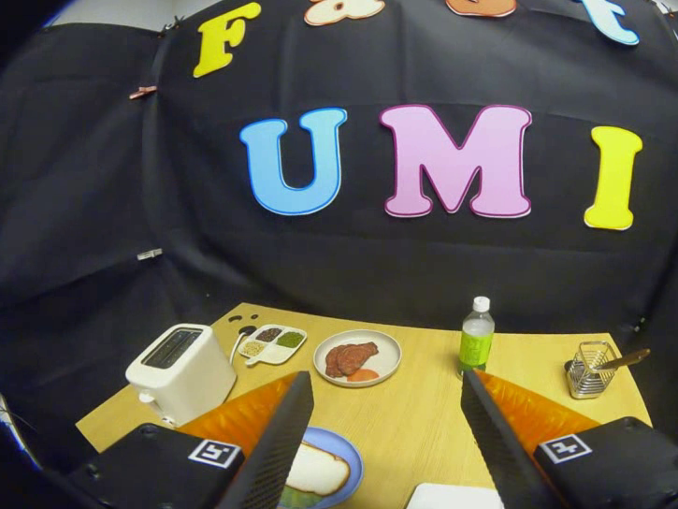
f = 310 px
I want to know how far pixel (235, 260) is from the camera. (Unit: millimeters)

The camera is 1021 millimeters from pixel (235, 260).

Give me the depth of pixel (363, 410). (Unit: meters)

Depth: 0.510 meters.

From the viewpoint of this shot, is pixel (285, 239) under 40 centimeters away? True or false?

False

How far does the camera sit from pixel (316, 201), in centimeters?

80.8 centimeters.

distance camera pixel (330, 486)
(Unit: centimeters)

I'd estimate 31.9 centimeters.

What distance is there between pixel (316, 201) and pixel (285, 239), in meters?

The distance is about 0.171 meters.

